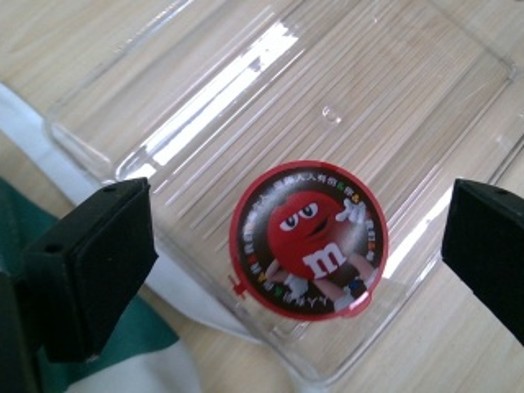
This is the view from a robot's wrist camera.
the round red candy tin width across - 6.3 cm
